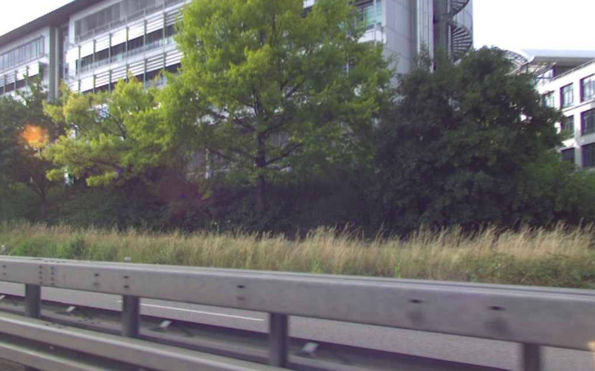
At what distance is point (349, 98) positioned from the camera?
82.8ft

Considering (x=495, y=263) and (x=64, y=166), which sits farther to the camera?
(x=64, y=166)

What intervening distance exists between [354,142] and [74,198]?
22.2 metres

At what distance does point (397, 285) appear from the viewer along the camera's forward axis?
16092 mm

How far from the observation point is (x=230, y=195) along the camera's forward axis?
29.3 metres

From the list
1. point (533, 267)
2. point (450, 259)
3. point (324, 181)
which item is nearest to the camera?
point (533, 267)

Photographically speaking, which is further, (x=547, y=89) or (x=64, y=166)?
(x=64, y=166)

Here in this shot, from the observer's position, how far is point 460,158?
22.9 m

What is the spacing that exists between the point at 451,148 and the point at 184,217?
14620 mm

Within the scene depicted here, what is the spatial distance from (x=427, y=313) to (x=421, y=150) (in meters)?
13.0

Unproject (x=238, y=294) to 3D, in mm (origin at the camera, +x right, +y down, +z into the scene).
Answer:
(-1506, 2665, 14392)

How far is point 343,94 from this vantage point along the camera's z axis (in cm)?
2622

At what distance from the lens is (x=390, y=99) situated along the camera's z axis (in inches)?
1016

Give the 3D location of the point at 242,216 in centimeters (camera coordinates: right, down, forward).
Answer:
(-271, 147, 2806)

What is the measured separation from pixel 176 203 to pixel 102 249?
627cm

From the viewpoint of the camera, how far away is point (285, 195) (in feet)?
95.8

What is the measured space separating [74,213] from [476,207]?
2655 centimetres

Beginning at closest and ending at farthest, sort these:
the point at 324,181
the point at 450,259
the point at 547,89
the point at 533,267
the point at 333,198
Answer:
the point at 533,267
the point at 450,259
the point at 547,89
the point at 333,198
the point at 324,181

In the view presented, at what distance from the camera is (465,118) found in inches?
987

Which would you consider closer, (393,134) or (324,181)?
(393,134)

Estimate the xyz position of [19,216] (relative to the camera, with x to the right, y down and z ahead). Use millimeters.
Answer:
(-20966, 2224, 42043)

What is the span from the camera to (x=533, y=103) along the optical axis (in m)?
23.1

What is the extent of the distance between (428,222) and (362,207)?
4876mm
